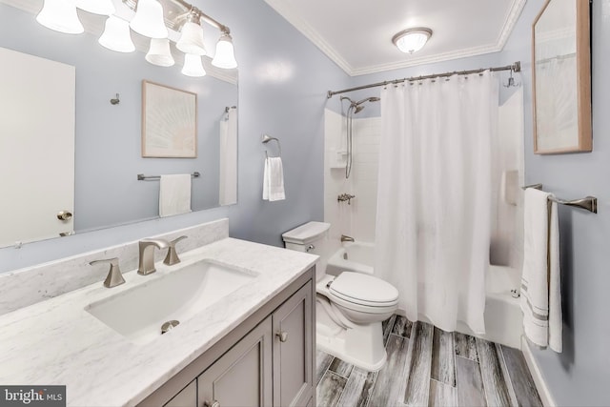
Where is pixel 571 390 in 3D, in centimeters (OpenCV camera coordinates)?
(111, 78, 108)

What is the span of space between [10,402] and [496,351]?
2.38 metres

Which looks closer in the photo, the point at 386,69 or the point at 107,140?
the point at 107,140

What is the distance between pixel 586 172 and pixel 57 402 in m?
1.58

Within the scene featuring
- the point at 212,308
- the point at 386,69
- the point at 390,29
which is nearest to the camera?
the point at 212,308

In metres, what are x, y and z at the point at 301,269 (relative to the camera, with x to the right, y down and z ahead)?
(-0.01, 0.26, 1.02)

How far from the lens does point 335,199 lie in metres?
2.73

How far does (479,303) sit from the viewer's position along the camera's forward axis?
71.5 inches

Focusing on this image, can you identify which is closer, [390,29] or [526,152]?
[526,152]

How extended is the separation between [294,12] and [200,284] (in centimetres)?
197

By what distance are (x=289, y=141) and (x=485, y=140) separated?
1.37m

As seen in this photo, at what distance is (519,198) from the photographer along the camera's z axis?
2.01 meters

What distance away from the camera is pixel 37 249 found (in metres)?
0.81

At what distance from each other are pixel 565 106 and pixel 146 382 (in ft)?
5.24

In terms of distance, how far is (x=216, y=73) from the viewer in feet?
4.43

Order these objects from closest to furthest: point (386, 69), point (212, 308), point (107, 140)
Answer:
point (212, 308)
point (107, 140)
point (386, 69)

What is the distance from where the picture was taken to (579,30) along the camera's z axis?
89 centimetres

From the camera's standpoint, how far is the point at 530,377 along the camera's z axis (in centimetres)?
157

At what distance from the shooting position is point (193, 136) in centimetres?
125

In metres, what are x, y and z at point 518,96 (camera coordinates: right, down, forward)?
(1.57, -0.78, 1.91)

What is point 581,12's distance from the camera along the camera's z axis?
0.87m

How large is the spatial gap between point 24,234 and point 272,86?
1.47 m

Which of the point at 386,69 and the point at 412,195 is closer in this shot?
the point at 412,195
